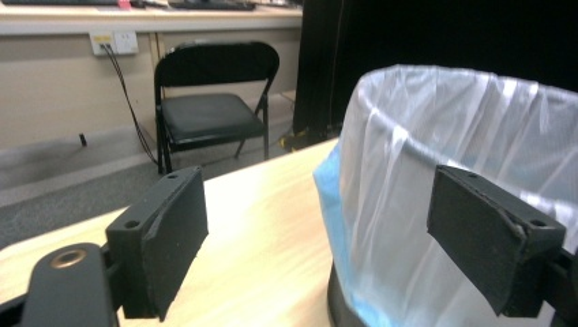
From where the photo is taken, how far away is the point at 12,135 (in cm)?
118.1

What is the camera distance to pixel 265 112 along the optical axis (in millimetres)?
1325

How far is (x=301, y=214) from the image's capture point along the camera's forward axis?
0.491 m

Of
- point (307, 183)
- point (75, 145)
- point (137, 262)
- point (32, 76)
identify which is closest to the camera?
point (137, 262)

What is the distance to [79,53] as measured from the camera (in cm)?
118.2

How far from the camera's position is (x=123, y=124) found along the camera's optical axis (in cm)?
143.5

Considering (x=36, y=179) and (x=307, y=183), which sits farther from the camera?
(x=36, y=179)

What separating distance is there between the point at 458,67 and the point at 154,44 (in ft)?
4.531

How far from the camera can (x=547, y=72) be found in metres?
1.079

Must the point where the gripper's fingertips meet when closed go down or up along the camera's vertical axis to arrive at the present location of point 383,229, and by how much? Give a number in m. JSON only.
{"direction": "down", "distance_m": 0.033}

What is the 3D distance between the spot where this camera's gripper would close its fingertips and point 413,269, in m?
0.106

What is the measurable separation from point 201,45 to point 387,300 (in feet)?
3.014

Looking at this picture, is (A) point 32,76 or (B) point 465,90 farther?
(A) point 32,76

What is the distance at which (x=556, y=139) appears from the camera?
0.916 ft

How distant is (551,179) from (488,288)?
0.298 meters

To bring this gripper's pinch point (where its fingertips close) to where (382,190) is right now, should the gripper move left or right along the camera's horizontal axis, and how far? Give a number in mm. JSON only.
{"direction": "right", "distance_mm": 46}

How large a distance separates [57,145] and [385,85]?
1938 millimetres

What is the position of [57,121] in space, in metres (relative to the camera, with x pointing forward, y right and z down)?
(1.254, -0.990, -0.179)

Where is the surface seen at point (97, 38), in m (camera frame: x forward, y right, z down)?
(1.183, -0.774, -0.504)

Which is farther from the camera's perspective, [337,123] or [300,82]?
[337,123]

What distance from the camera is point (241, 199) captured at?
0.504 metres

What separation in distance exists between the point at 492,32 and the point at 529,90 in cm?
115.0

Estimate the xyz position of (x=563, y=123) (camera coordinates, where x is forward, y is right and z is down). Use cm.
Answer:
(27.6, 25.8, -3.8)

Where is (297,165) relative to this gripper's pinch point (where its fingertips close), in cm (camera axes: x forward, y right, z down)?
(49.4, 0.8, -0.4)

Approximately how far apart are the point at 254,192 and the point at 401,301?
1.190ft

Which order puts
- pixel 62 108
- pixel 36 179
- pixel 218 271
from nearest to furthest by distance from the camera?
1. pixel 218 271
2. pixel 62 108
3. pixel 36 179

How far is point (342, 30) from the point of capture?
163.3 centimetres
